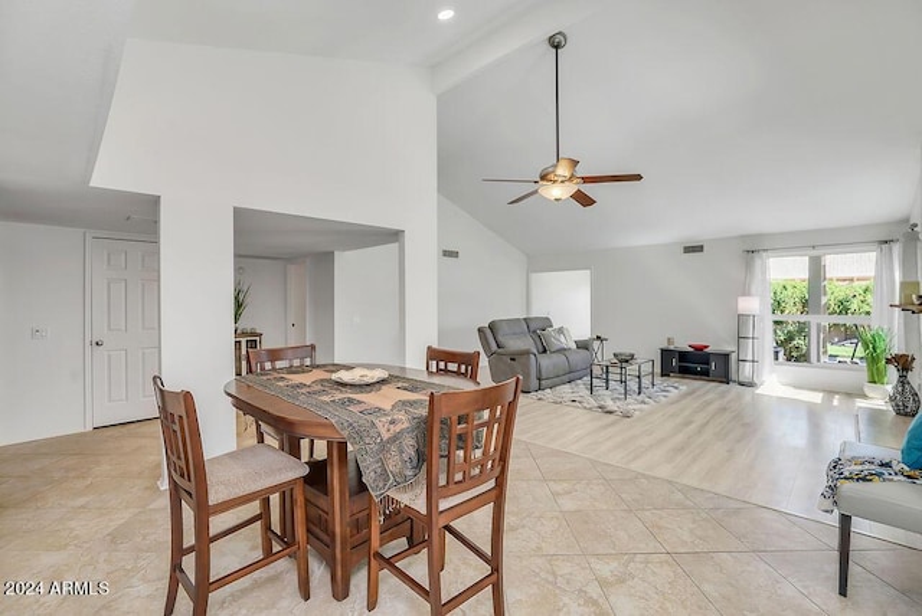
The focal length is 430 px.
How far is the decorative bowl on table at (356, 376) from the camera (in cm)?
222.1
